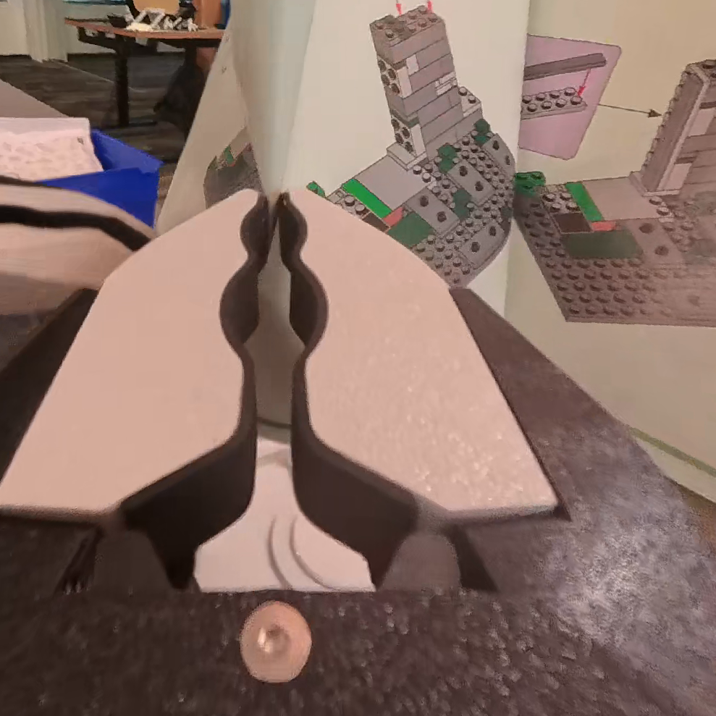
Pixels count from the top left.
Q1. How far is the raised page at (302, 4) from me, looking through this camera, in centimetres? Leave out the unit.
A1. 11.4

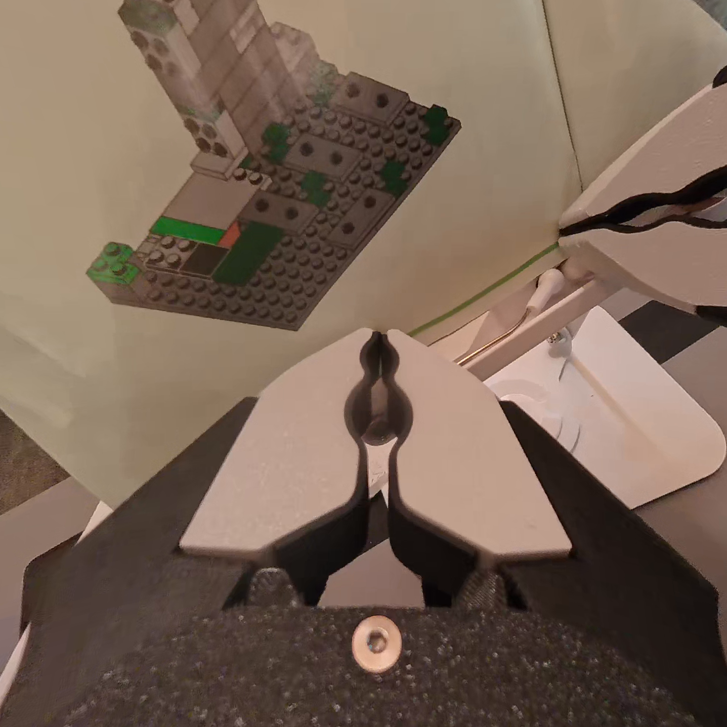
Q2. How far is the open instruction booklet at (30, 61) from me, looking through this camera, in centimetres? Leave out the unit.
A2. 8.4

